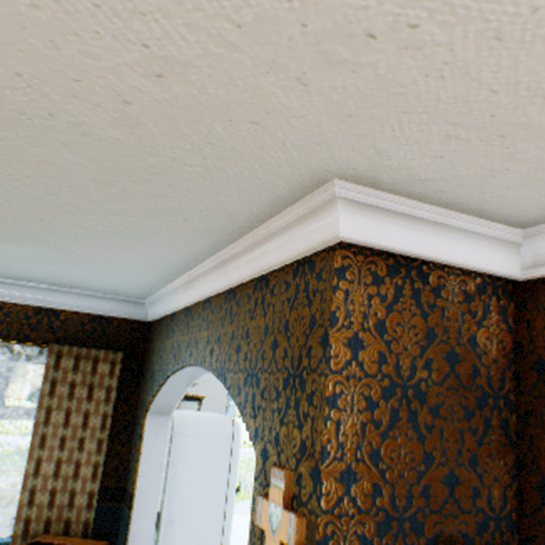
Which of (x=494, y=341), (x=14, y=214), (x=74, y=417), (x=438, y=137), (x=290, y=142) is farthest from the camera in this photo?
(x=74, y=417)

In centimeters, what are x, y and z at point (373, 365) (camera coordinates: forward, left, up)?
(231, -44, -40)

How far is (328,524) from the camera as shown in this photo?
2111mm

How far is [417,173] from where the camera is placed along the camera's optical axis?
2.05 metres

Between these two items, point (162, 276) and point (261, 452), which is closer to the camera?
point (261, 452)

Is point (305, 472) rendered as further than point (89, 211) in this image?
No

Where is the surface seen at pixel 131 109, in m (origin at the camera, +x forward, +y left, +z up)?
(1.78, 0.47, 0.55)

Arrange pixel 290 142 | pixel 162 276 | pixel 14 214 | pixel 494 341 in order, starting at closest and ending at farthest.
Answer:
pixel 290 142 < pixel 494 341 < pixel 14 214 < pixel 162 276

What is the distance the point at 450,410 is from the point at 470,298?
0.55m

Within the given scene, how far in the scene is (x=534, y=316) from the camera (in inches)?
101

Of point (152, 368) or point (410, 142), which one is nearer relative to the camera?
point (410, 142)

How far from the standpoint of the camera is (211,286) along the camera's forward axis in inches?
152

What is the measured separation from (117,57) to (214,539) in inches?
210

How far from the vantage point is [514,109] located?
1.56 m

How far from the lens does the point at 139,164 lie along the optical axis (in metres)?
2.24

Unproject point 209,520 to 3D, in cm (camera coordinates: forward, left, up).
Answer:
(564, 64, -256)

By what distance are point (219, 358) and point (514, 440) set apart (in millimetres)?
1808

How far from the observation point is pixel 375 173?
6.85 ft

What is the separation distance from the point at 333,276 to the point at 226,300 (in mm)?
1453

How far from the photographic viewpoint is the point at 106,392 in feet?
18.4

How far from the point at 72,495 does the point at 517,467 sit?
438 cm

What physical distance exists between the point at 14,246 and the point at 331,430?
2.90 meters

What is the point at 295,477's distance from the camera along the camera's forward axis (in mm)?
2321
